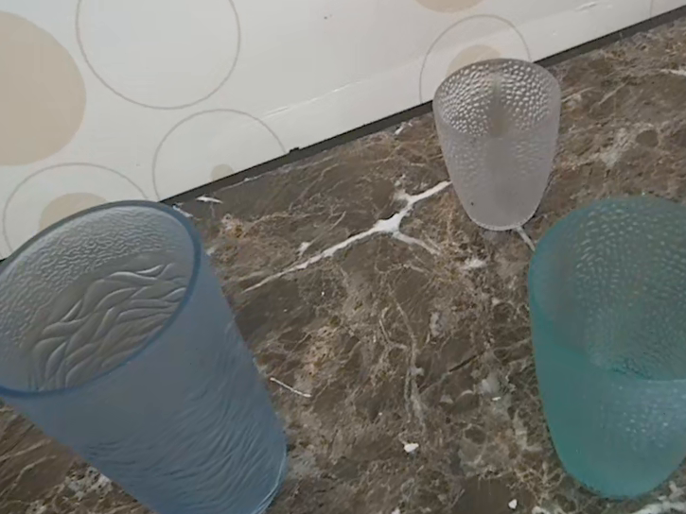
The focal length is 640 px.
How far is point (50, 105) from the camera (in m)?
0.44
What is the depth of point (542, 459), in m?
0.31
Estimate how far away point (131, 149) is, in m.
0.48
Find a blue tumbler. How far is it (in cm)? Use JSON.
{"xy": [102, 330], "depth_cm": 26.9}
